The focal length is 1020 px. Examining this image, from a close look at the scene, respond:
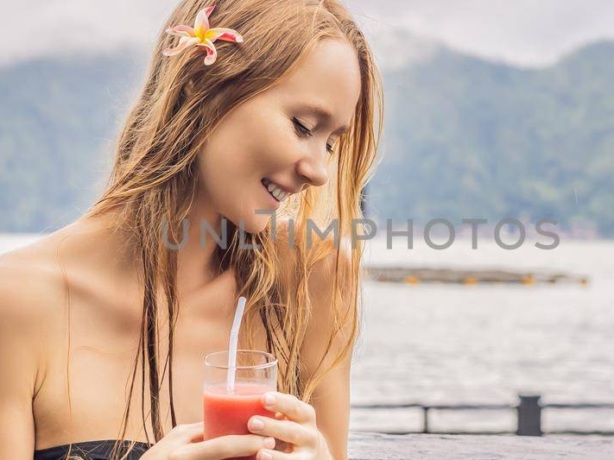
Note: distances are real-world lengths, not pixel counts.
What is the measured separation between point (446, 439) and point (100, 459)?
54.8 inches

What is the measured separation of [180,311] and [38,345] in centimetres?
31

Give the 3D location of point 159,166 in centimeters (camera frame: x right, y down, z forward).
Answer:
(-24, -10, 167)

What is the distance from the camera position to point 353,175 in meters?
2.00

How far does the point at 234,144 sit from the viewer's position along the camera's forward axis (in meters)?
1.61

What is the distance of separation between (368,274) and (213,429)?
0.86 meters

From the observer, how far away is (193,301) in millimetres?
1844

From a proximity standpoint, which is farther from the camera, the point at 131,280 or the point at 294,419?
the point at 131,280

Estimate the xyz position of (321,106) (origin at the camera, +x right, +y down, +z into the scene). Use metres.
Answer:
(0.02, -0.20, 1.64)

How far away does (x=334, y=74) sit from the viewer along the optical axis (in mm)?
1665

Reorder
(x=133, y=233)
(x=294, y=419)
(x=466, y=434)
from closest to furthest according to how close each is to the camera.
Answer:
(x=294, y=419), (x=133, y=233), (x=466, y=434)

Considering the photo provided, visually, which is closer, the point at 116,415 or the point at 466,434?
the point at 116,415

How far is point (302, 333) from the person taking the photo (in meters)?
1.94

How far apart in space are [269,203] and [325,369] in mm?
409

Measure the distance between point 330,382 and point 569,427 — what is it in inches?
1043

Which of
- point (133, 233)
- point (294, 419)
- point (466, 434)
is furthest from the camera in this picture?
point (466, 434)

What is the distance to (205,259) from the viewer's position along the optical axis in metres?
1.87

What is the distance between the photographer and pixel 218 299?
6.14 feet

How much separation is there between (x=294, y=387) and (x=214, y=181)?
473 mm

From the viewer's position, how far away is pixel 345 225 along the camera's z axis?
2005mm

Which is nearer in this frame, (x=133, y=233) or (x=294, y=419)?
(x=294, y=419)

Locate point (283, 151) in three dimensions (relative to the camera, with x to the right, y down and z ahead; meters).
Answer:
(-0.04, -0.12, 1.59)

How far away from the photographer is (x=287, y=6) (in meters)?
1.70
